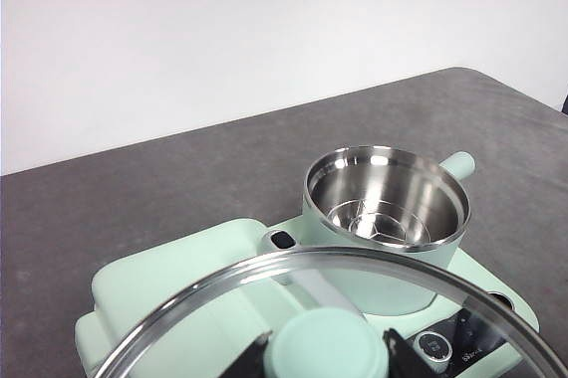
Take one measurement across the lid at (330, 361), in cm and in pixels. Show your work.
Physical size ≈ 14.8 cm
Edge pixels: (104, 361), (559, 361)
Apparent size = 559 - 104 = 455 px
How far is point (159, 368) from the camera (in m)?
0.329
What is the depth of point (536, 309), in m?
0.526
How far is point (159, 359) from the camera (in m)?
0.334
